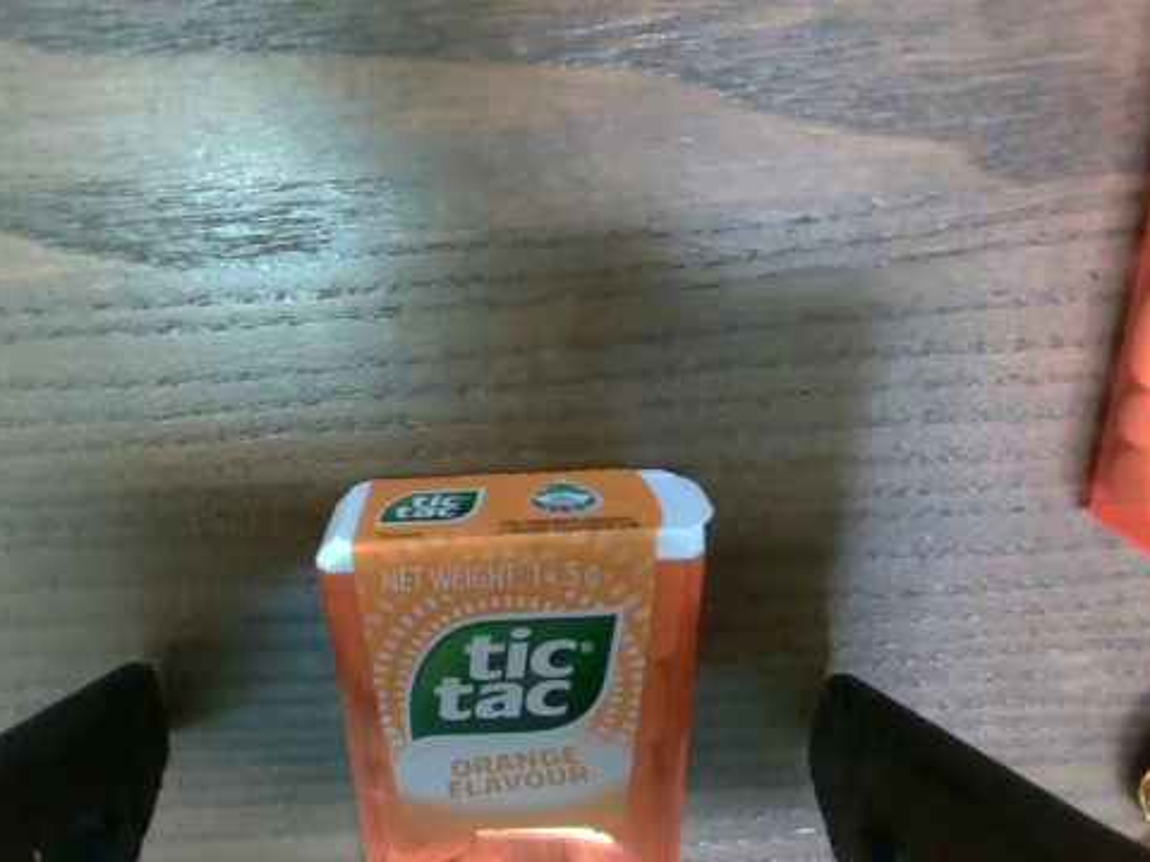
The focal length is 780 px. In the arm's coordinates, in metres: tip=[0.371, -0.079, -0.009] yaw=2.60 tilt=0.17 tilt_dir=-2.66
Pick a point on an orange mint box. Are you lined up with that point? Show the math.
Orange mint box: at (516, 659)
Where the gripper would land: (474, 720)
Gap right in the image ~ 0.004 m
Gap up in the image ~ 0.016 m
Image right, in the arm's axes = (cos(yaw), sin(yaw)) = (cos(2.60), sin(2.60)) = (-0.857, 0.516)
Image up, in the arm's axes = (-sin(yaw), cos(yaw)) = (-0.516, -0.857)
Move = gap right * image right + gap up * image up = 0.004 * (-0.857, 0.516) + 0.016 * (-0.516, -0.857) = (-0.012, -0.012) m
Goal = tip + move = (0.371, -0.079) + (-0.012, -0.012) = (0.359, -0.091) m
Distance to move = sqrt((-0.012)**2 + (-0.012)**2) = 0.017 m
Lined up (within 0.02 m)? 0.017 < 0.02, so yes
